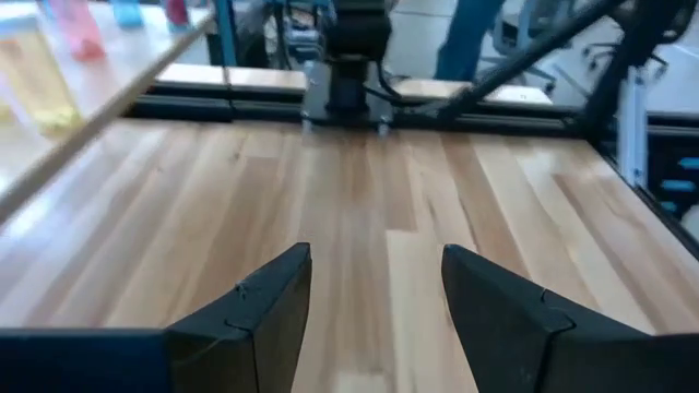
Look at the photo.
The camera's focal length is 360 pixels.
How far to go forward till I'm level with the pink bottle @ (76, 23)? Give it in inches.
8.0
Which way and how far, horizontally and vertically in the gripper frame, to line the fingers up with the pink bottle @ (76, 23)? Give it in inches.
8.8 left, 3.6 up
